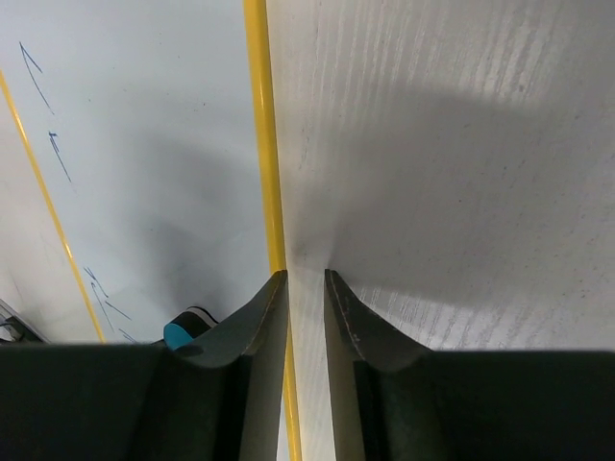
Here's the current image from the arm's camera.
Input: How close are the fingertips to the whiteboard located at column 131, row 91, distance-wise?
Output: approx 120 millimetres
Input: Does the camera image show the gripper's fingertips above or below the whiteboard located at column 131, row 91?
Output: below
